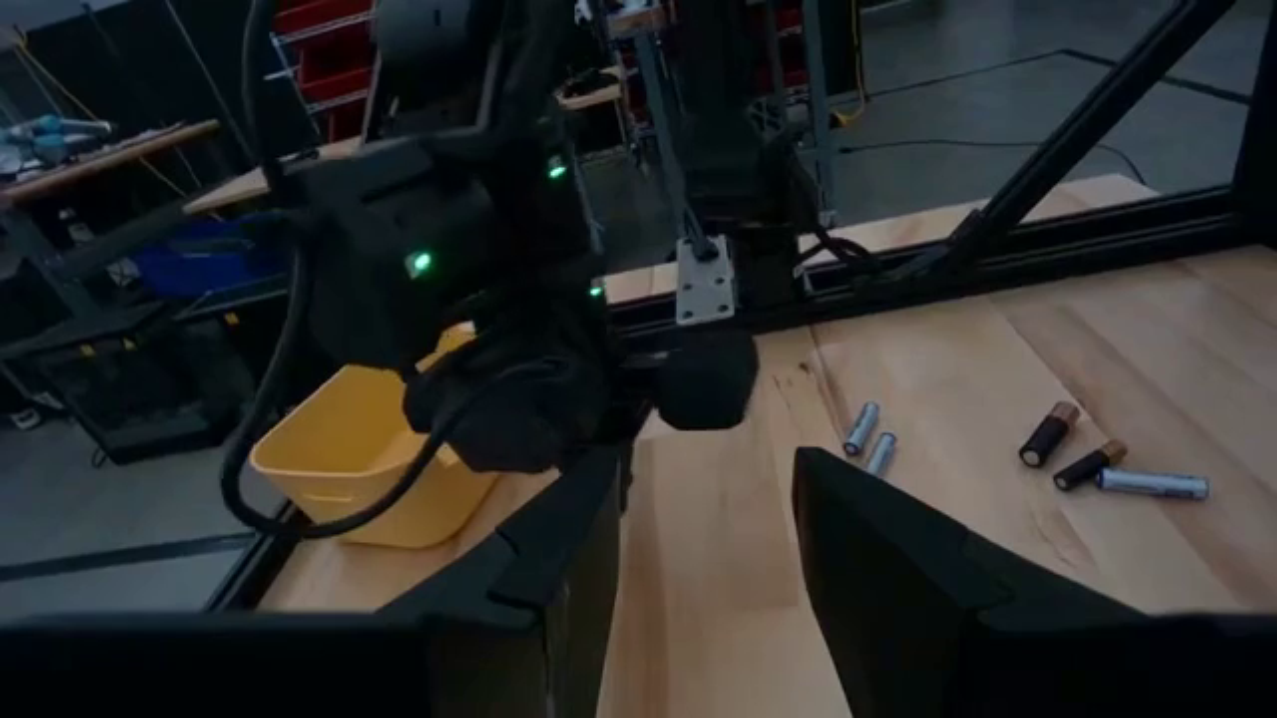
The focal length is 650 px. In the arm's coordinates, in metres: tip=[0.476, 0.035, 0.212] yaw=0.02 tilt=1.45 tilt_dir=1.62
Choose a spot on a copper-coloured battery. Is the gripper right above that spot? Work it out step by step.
Copper-coloured battery: pixel (1084, 469)
Spot straight below the gripper: below the picture
Offset right in the picture: about 0.184 m
Offset up in the picture: about 0.183 m
Picture right, in the arm's axes = (cos(yaw), sin(yaw)) = (cos(0.02), sin(0.02)) = (1.000, 0.020)
Picture up, in the arm's axes = (-sin(yaw), cos(yaw)) = (-0.020, 1.000)
Move = offset right * picture right + offset up * picture up = 0.184 * (1.000, 0.020) + 0.183 * (-0.020, 1.000) = (0.180, 0.187) m
New position = tip + move = (0.476, 0.035) + (0.180, 0.187) = (0.656, 0.222) m
Length of the move = sqrt(0.180^2 + 0.187^2) = 0.260 m
Lined up (within 0.02 m)? 0.260 >= 0.02, so no
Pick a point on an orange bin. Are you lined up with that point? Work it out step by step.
Orange bin: pixel (334, 455)
Spot straight below the gripper: below the picture
Offset right in the picture: about -0.275 m
Offset up in the picture: about 0.298 m
Picture right, in the arm's axes = (cos(yaw), sin(yaw)) = (cos(0.02), sin(0.02)) = (1.000, 0.020)
Picture up, in the arm's axes = (-sin(yaw), cos(yaw)) = (-0.020, 1.000)
Move = offset right * picture right + offset up * picture up = -0.275 * (1.000, 0.020) + 0.298 * (-0.020, 1.000) = (-0.281, 0.292) m
New position = tip + move = (0.476, 0.035) + (-0.281, 0.292) = (0.195, 0.327) m
Length of the move = sqrt((-0.281)^2 + 0.292^2) = 0.405 m
Lined up (within 0.02 m)? 0.405 >= 0.02, so no
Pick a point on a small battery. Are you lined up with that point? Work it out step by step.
Small battery: pixel (1048, 435)
Spot straight below the gripper: below the picture
Offset right in the picture: about 0.179 m
Offset up in the picture: about 0.209 m
Picture right, in the arm's axes = (cos(yaw), sin(yaw)) = (cos(0.02), sin(0.02)) = (1.000, 0.020)
Picture up, in the arm's axes = (-sin(yaw), cos(yaw)) = (-0.020, 1.000)
Move = offset right * picture right + offset up * picture up = 0.179 * (1.000, 0.020) + 0.209 * (-0.020, 1.000) = (0.175, 0.213) m
New position = tip + move = (0.476, 0.035) + (0.175, 0.213) = (0.651, 0.248) m
Length of the move = sqrt(0.175^2 + 0.213^2) = 0.276 m
Lined up (within 0.02 m)? 0.276 >= 0.02, so no
